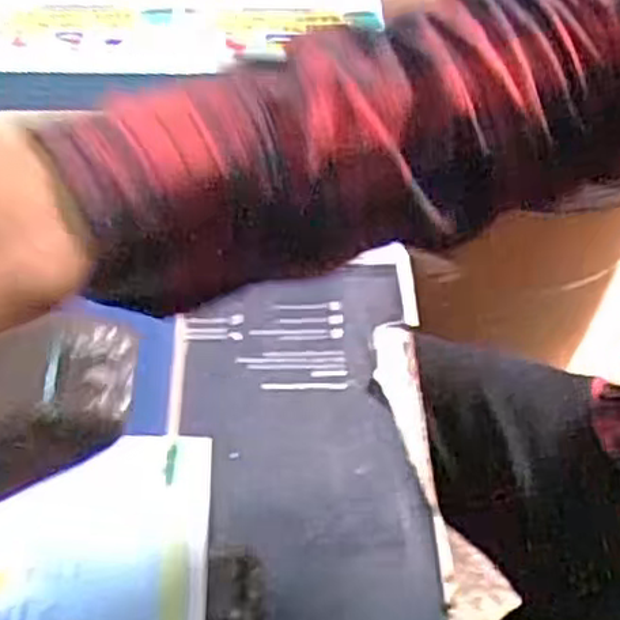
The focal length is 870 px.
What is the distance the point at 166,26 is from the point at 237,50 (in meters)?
0.062

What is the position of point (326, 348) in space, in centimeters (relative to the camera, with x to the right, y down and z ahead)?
(1.0, 2.2, 50.9)

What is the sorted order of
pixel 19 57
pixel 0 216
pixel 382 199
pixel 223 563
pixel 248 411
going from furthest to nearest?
pixel 19 57
pixel 248 411
pixel 223 563
pixel 382 199
pixel 0 216

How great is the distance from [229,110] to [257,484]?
0.267m

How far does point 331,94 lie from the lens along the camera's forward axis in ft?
0.821

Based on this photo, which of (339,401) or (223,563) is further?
(339,401)

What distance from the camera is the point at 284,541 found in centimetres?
44.7

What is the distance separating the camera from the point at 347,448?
18.79 inches

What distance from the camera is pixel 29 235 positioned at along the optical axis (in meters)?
0.210

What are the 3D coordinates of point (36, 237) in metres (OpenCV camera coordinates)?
(-0.067, -0.018, 0.211)

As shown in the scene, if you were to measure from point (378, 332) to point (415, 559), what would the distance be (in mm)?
132

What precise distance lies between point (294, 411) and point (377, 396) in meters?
0.047

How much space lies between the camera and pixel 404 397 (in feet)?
1.632

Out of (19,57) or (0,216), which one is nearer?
(0,216)

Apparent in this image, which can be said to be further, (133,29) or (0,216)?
(133,29)

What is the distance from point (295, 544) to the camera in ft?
1.467

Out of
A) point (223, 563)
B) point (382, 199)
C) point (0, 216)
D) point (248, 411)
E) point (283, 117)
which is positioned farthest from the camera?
point (248, 411)

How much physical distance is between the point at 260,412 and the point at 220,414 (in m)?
0.022

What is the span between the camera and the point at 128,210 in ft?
0.733

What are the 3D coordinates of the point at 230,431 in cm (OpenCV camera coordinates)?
(-4.3, 6.5, 47.7)

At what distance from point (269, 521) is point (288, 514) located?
10 mm

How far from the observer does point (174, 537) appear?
1.371 ft

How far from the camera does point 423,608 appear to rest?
42.9cm
